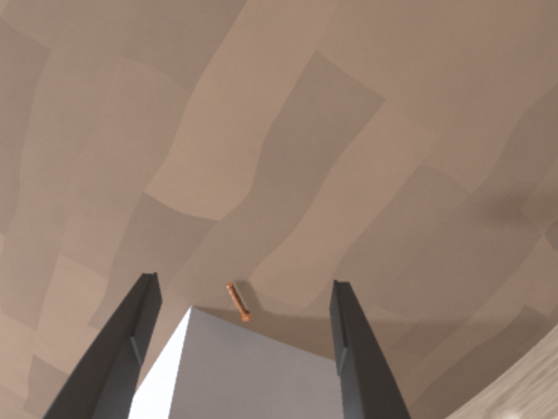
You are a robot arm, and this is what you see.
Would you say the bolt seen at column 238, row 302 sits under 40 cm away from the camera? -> yes
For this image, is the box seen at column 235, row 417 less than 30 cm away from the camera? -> yes
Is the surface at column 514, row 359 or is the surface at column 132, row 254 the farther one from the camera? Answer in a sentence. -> In this photo, of the surface at column 514, row 359 and the surface at column 132, row 254, the more distant one is the surface at column 514, row 359.
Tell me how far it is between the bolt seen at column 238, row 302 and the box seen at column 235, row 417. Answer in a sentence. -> The distance of the bolt seen at column 238, row 302 from the box seen at column 235, row 417 is about 6.8 cm.
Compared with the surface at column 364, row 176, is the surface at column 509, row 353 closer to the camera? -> no
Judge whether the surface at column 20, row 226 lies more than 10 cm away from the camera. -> yes
